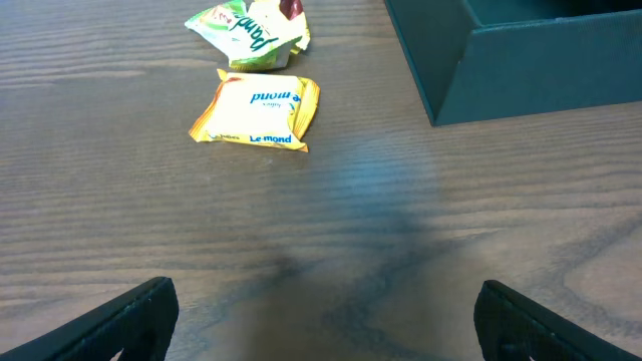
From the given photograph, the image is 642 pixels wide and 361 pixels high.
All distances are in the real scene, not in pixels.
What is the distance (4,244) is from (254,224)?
0.156m

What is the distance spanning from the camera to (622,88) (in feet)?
0.722

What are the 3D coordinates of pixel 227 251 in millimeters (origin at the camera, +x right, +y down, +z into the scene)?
(-57, 42, 194)

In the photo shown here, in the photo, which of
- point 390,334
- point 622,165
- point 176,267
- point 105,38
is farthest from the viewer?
point 105,38

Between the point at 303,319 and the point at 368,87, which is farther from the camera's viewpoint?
the point at 368,87

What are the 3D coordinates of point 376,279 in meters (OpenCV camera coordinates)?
(0.030, 0.055, 0.183)

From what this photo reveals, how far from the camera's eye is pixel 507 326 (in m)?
0.079

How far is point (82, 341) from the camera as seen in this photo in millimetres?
61

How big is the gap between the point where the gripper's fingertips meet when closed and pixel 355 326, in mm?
89

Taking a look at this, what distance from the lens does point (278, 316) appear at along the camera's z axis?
0.572 feet

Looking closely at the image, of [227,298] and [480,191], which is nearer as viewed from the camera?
[227,298]

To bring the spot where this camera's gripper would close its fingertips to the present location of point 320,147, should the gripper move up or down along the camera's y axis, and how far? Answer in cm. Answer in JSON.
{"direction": "up", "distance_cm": 5.7}

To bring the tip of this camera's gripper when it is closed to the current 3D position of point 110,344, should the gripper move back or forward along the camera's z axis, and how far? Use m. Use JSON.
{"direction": "back", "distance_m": 0.027}

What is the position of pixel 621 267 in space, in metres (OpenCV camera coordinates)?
(0.167, 0.049, 0.181)

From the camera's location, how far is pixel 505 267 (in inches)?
7.21

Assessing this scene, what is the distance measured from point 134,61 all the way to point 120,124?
7.3cm

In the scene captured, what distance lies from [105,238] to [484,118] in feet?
0.871

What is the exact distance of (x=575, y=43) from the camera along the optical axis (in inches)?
6.85

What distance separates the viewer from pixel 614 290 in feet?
0.574

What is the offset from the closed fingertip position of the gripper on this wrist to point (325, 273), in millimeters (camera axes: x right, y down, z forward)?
(2, 19, 90)

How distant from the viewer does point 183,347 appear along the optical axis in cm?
16.8

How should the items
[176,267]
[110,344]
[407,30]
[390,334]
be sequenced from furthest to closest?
[407,30] > [176,267] > [390,334] > [110,344]

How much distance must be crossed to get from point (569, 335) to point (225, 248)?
17.0 centimetres

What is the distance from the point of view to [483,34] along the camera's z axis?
16.6 cm

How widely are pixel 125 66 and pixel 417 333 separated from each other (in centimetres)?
30.5

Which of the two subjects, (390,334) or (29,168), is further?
(29,168)

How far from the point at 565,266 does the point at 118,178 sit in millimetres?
285
